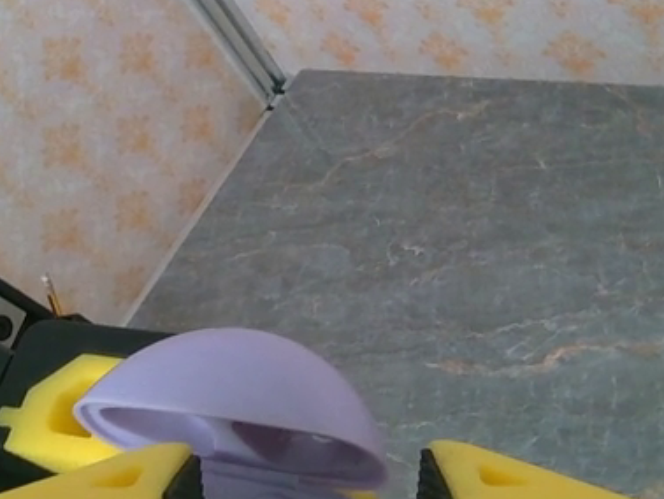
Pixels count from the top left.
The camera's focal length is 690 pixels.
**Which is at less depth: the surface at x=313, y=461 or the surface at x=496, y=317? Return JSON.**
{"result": "surface at x=313, y=461"}

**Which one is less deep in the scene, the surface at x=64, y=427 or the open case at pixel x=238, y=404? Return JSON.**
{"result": "open case at pixel x=238, y=404"}

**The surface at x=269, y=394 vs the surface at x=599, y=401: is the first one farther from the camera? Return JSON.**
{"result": false}

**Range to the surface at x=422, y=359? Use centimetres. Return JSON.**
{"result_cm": 57.5}

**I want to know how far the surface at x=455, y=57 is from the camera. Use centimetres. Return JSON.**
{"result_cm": 72.3}

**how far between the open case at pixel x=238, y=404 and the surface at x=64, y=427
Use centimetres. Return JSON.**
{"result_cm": 4.5}

